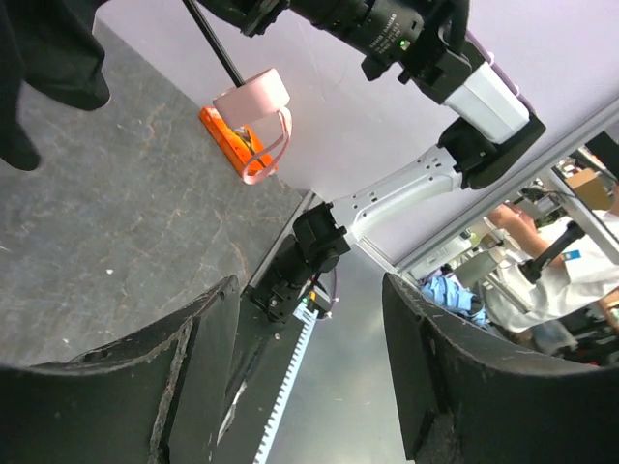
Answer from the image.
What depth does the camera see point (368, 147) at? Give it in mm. 839
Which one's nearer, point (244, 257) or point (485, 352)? point (485, 352)
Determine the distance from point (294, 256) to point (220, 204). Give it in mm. 172
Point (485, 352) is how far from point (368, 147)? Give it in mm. 800
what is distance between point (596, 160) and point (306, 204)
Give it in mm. 658
